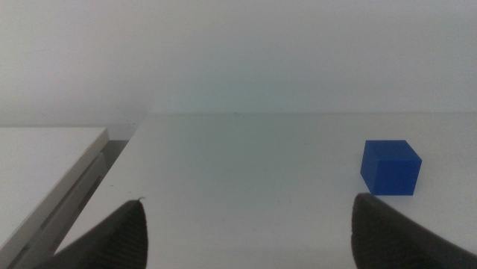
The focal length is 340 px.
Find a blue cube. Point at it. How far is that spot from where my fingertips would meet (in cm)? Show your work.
Where the fingertips would meet: at (249, 222), depth ≈ 11.9 cm
Blue cube: at (391, 160), depth ≈ 39.0 cm
Forward = object depth - fingertip depth = 39.0 - 11.9 = 27.1 cm
Right of the fingertips ≈ 17.2 cm
Down from the fingertips ≈ -0.2 cm
Straight-line distance = √(forward² + right² + down²) = √(27.1² + 17.2² + (-0.2)²) = 32.1 cm
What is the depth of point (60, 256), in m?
0.082
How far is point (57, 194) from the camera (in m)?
0.445
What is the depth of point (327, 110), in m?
0.638
